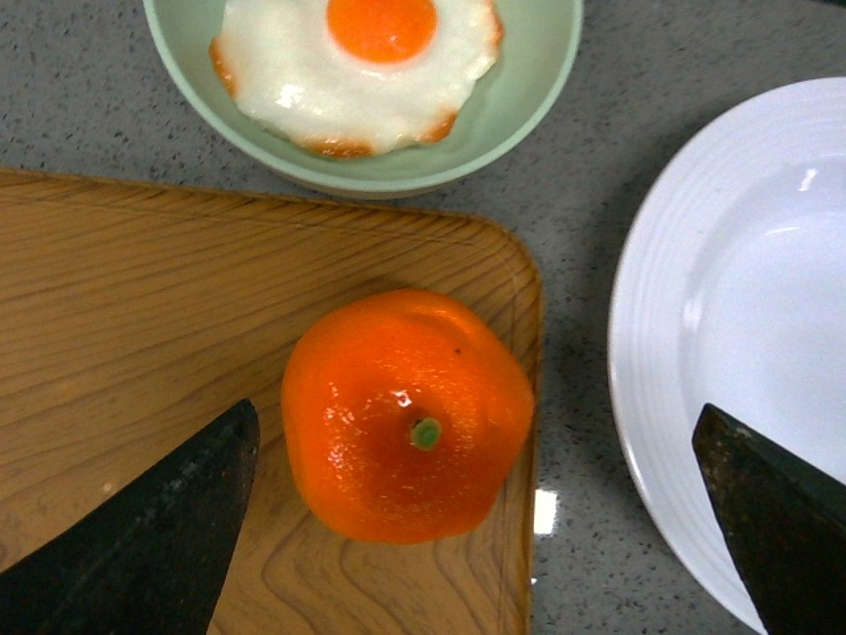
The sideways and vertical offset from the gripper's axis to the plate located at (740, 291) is 12 centimeters to the right and 3 centimeters down.
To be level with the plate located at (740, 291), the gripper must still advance 12 centimeters.
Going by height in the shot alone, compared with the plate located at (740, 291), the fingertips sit lower.
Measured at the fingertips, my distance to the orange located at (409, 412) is 3 centimeters.
